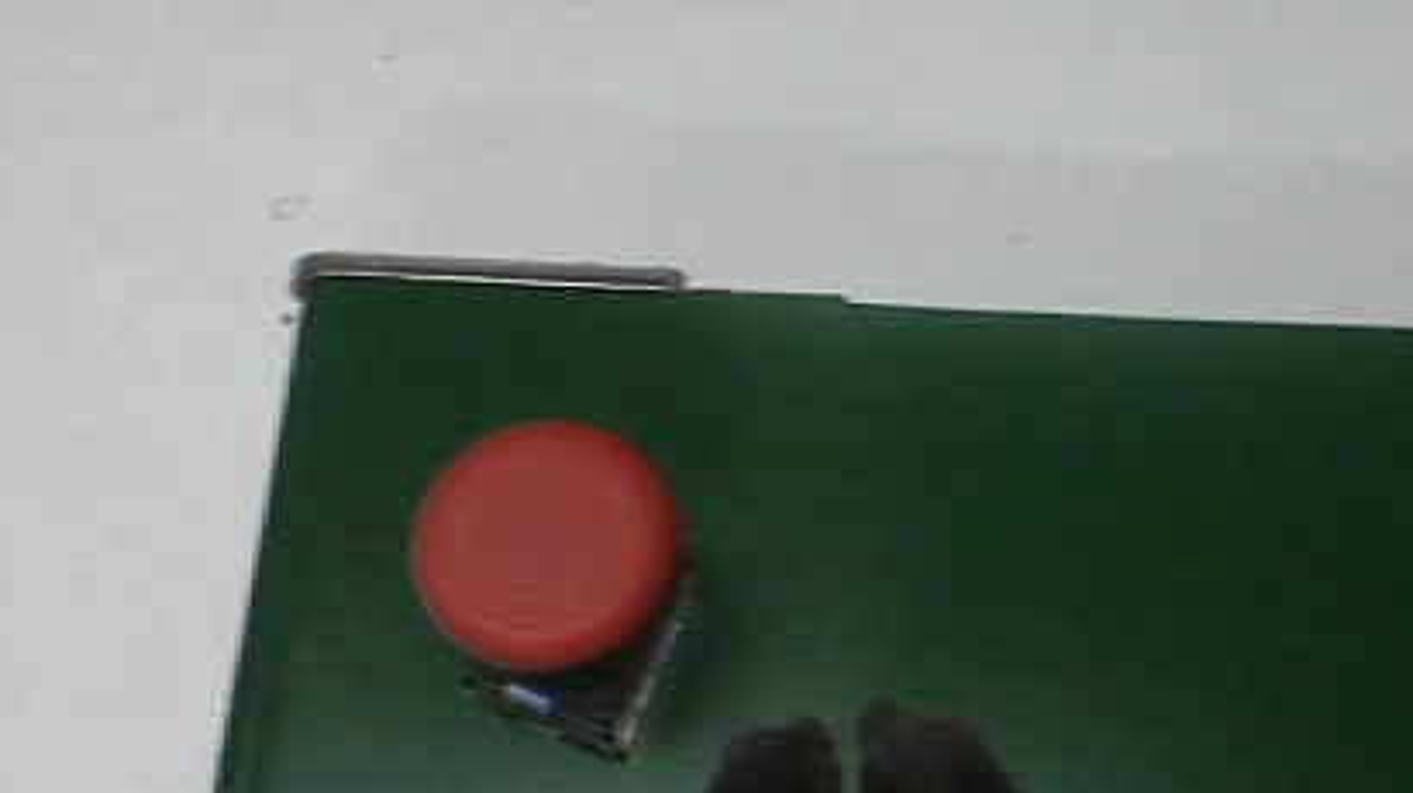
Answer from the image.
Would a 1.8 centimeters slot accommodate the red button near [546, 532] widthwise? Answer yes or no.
No.
